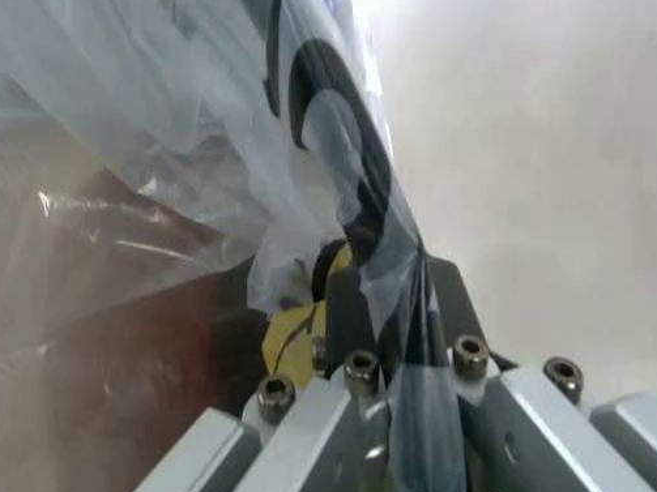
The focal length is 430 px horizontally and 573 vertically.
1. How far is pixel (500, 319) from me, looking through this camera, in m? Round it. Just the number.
0.55
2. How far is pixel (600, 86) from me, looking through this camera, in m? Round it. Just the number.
0.39
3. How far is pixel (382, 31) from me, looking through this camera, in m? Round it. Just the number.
0.58
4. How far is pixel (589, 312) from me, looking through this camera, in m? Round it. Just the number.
0.45
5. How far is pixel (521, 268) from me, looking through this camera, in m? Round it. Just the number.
0.50
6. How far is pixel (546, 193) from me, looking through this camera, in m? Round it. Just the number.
0.45
